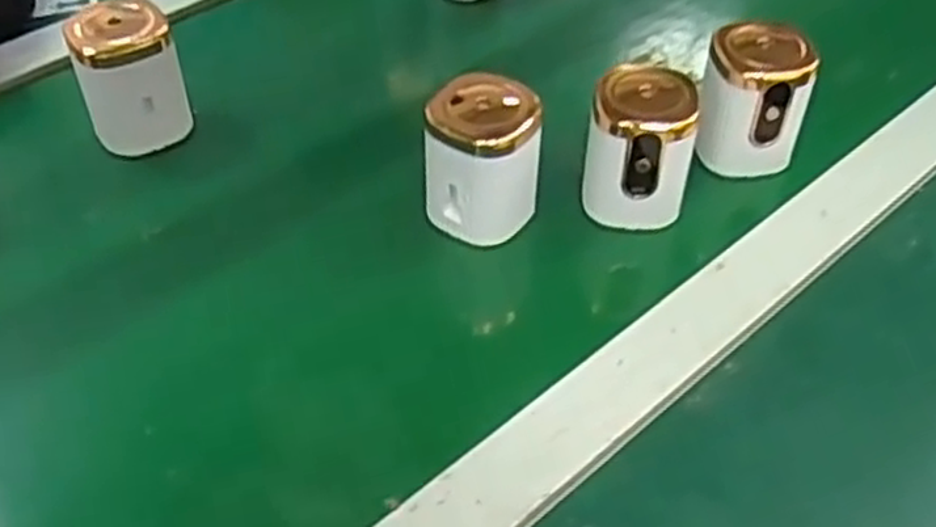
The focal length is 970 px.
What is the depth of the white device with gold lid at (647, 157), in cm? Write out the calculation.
Edge pixels: (652, 64), (628, 230)
True size: about 9.0 cm
Apparent size = sqrt((652 - 628)^2 + (230 - 64)^2) = 168 px
Distance = focal length * true size / apparent size = 970 * 9.0 / 168 = 52.0 cm
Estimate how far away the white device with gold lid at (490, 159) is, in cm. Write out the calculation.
Edge pixels: (482, 72), (482, 247)
True size: about 9.4 cm
Apparent size = 247 - 72 = 175 px
Distance = focal length * true size / apparent size = 970 * 9.4 / 175 = 52.1 cm
